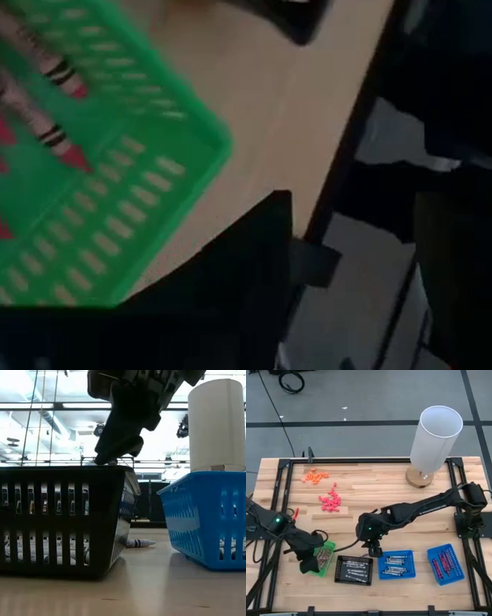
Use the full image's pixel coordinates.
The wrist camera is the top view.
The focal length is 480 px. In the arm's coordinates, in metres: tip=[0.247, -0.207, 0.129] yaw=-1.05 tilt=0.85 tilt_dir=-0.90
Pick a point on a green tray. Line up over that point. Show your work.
Green tray: at (134, 180)
Going straight down, the gripper lands at: (98, 128)
Offset right in the picture ≈ 0.001 m
Offset up in the picture ≈ -0.017 m
Picture right, in the arm's axes = (cos(yaw), sin(yaw)) = (cos(-1.05), sin(-1.05)) = (0.498, -0.867)
Picture up, in the arm's axes = (-sin(yaw), cos(yaw)) = (0.867, 0.498)
Move = offset right × picture right + offset up × picture up = 0.001 × (0.498, -0.867) + (-0.017) × (0.867, 0.498) = (-0.014, -0.009) m
New position = tip + move = (0.247, -0.207) + (-0.014, -0.009) = (0.233, -0.216) m
Distance to move = √((-0.014)² + (-0.009)²) = 0.017 m
Lined up already (within 0.02 m)? 0.017 < 0.02, so yes
